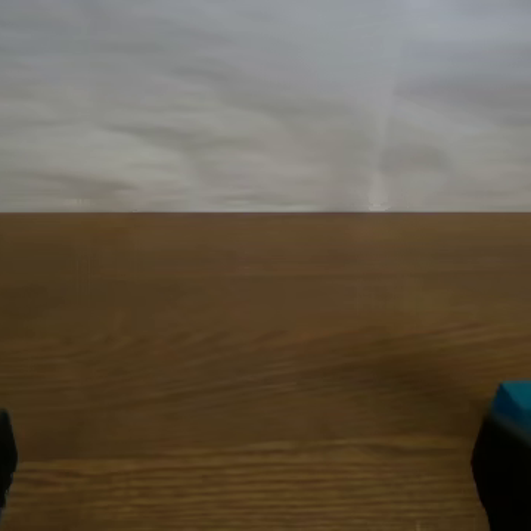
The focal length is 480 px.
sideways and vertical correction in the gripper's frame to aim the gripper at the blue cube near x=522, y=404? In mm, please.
right by 179 millimetres, down by 151 millimetres

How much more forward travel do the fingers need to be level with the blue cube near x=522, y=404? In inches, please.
7.3 inches

